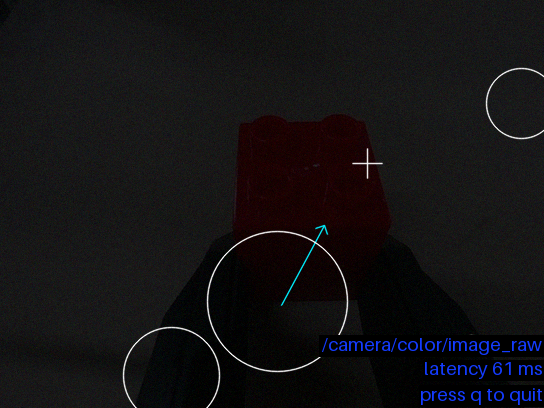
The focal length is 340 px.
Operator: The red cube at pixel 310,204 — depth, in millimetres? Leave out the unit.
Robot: 69
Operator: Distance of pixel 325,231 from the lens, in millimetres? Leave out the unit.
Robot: 67
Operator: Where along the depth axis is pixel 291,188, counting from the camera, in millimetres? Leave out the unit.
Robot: 68
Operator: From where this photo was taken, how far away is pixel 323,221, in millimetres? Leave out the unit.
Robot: 66
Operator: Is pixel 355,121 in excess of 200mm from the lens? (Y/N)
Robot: N
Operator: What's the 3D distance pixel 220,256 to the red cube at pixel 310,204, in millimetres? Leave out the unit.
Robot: 23
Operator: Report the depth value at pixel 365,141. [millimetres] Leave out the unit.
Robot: 82
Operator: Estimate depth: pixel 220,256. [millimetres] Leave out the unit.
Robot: 75
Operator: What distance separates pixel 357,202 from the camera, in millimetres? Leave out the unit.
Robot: 66
